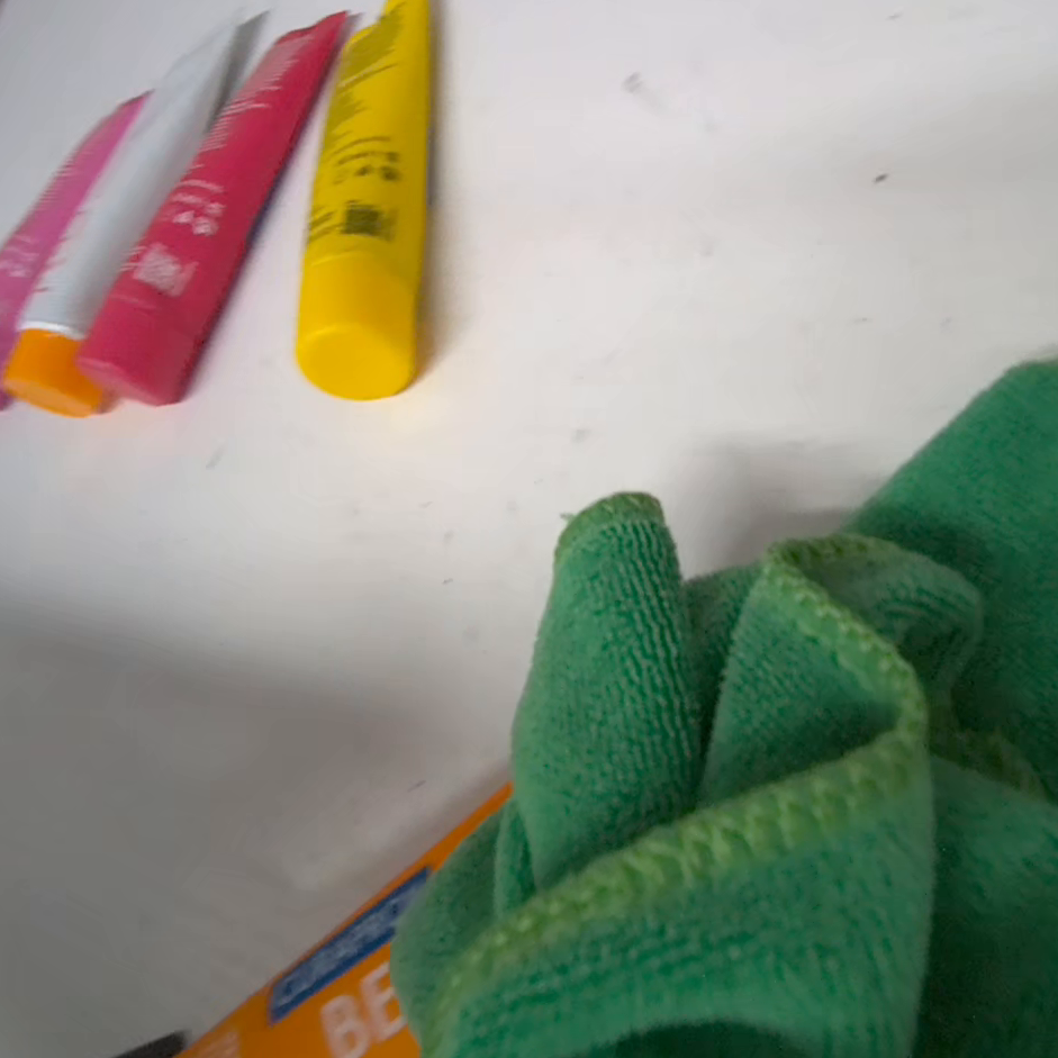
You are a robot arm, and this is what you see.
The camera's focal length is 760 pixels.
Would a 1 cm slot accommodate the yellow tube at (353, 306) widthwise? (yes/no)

No.

